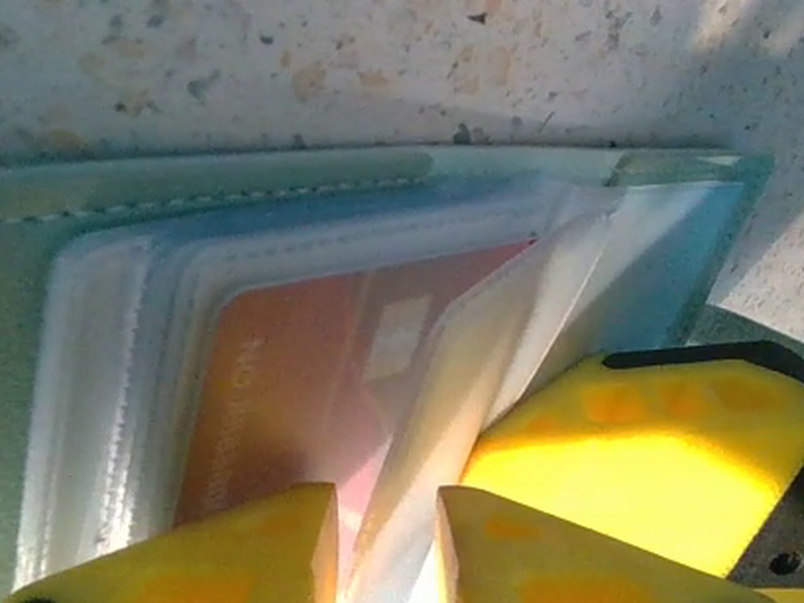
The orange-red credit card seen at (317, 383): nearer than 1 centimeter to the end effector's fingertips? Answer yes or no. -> No.
